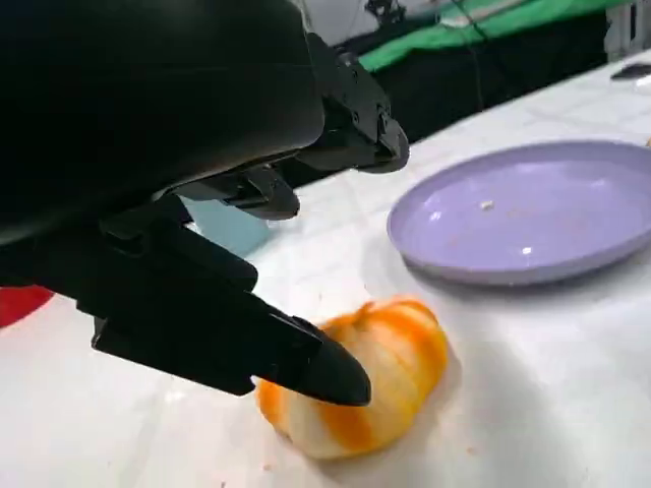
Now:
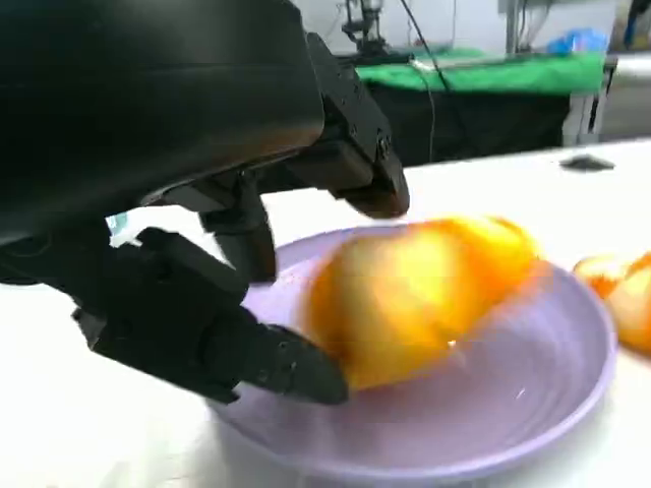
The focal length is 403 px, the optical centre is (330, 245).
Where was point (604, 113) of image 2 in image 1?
[644, 19]
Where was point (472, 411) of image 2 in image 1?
[595, 246]
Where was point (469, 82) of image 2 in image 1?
[505, 26]
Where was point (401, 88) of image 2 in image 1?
[441, 49]
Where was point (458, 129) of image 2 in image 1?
[502, 72]
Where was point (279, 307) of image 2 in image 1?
[427, 228]
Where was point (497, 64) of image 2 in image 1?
[527, 1]
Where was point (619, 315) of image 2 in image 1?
out of view
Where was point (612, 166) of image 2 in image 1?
out of view
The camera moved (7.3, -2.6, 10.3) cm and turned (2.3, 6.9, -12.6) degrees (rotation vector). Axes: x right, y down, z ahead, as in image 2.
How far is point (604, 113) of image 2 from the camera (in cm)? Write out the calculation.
Same point in image 1: (644, 19)
Lens distortion: small
Without the rotation = (644, 19) rotated by (-2.3, -6.9, 12.6) degrees = (603, 118)
Shift in y = 118 - 113 = 5 px, too small to triangulate
Depth ≈ 79.1 cm
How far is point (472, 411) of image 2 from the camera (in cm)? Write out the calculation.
Same point in image 1: (595, 246)
Lens distortion: small
Without the rotation = (595, 246) rotated by (-2.3, -6.9, 12.6) degrees = (524, 311)
Shift in y = 311 - 411 = -100 px
Pixels from centre = 311 - 245 = 66 px
Depth = (focal length · move down - pixels from centre · move ahead) / shift = (403 · (-2.6) - 66 · 10.3) / (-100) = (-1047.8 - 679.8) / (-100) = -1727.6 / (-100) = 17.3 cm
